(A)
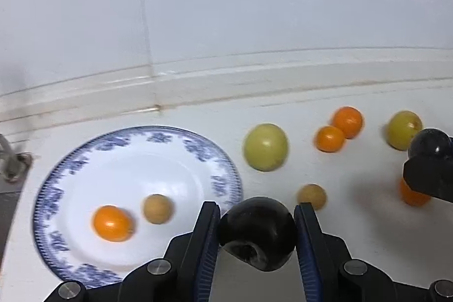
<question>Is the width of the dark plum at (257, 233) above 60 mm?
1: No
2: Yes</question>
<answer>1: No</answer>
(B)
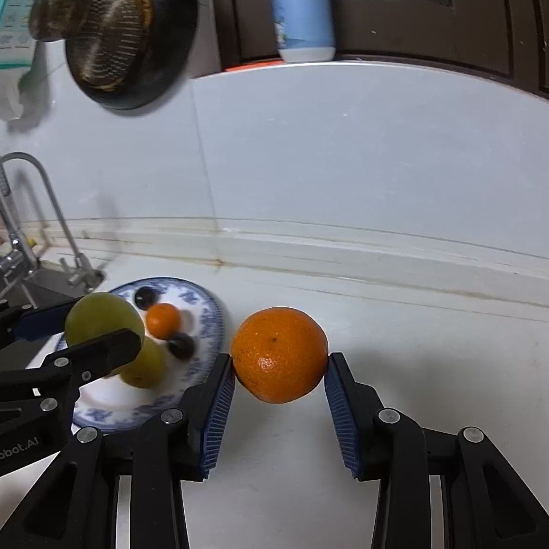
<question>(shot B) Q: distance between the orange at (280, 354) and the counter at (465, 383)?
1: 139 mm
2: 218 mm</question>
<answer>2: 218 mm</answer>
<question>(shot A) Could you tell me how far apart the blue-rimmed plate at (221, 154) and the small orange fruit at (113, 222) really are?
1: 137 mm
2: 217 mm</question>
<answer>1: 137 mm</answer>
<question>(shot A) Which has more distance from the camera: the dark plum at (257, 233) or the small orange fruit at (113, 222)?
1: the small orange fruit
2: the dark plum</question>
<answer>1: the small orange fruit</answer>
